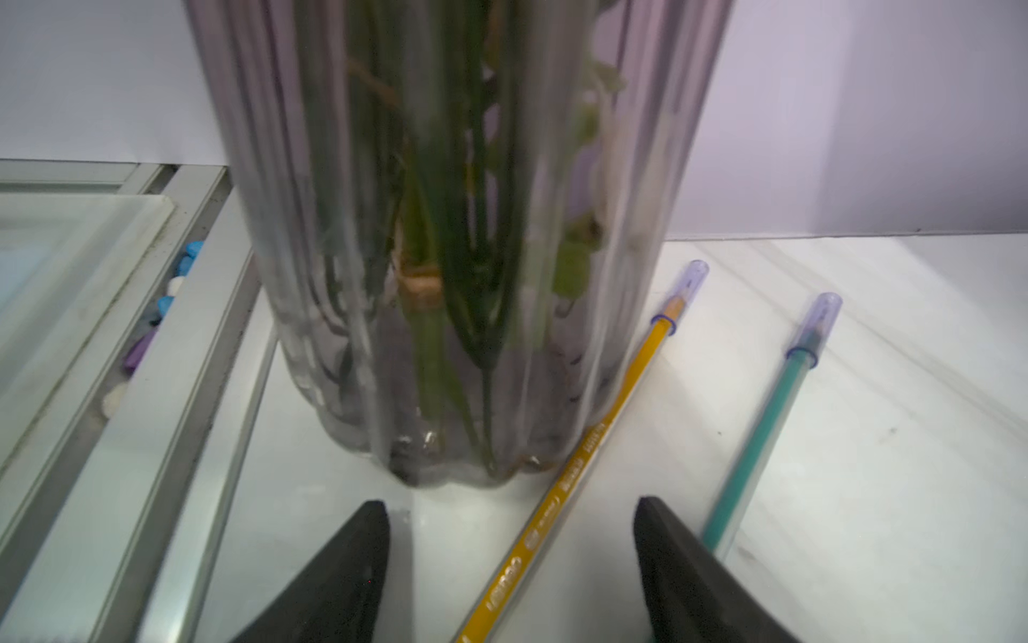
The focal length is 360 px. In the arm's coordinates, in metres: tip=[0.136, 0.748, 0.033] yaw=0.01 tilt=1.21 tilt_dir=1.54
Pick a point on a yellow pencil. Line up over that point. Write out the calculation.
Yellow pencil: pixel (526, 547)
Spot straight below the gripper: (505, 529)
Gap right in the image ≈ 0.006 m
Gap up in the image ≈ -0.005 m
Image right, in the arm's axes = (cos(yaw), sin(yaw)) = (cos(0.01), sin(0.01)) = (1.000, 0.010)
Image up, in the arm's axes = (-sin(yaw), cos(yaw)) = (-0.010, 1.000)
Move = gap right · image right + gap up · image up = 0.006 · (1.000, 0.010) + (-0.005) · (-0.010, 1.000) = (0.006, -0.005) m
New position = tip + move = (0.136, 0.748) + (0.006, -0.005) = (0.142, 0.743) m
Distance to move = √(0.006² + (-0.005)²) = 0.008 m
Lined up before the move (within 0.02 m)? 0.008 < 0.02, so yes
